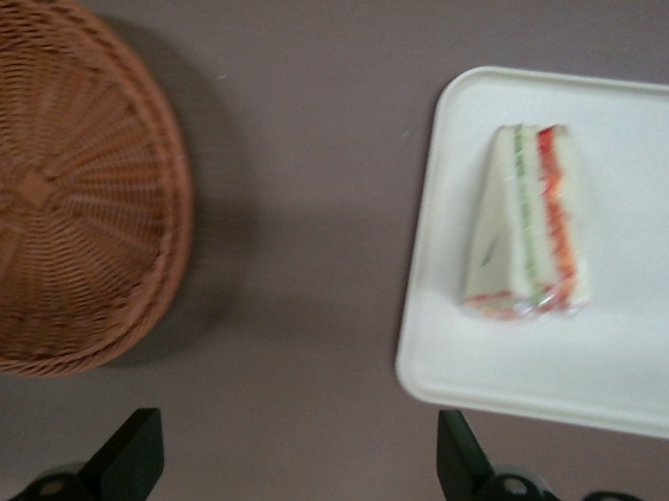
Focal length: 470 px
Estimate the depth separation of the surface at (46, 429) relative to the surface at (651, 265).
[a] 9.8 centimeters
[b] 35.9 centimeters
[c] 5.1 centimeters
[d] 18.8 centimeters
=> a
Can you tell if the surface at (21, 320) is closer to the camera than the surface at (518, 28)?
[a] Yes
[b] No
=> b
Judging from the image, how far is the surface at (21, 320) from the surface at (651, 265)?
[a] 81.0 centimeters
[b] 21.4 centimeters
[c] 52.0 centimeters
[d] 33.3 centimeters
=> c
Find the depth of the surface at (52, 242).
[a] 39.2 centimeters
[b] 15.0 centimeters
[c] 24.2 centimeters
[d] 63.3 centimeters
=> a
How far does the camera sit from the surface at (518, 128)?
[a] 34.4 centimeters
[b] 55.6 centimeters
=> a
What's the as-the-crow-flies distance from the surface at (52, 242) to the surface at (518, 28)?
[a] 40.1 centimeters
[b] 19.2 centimeters
=> a
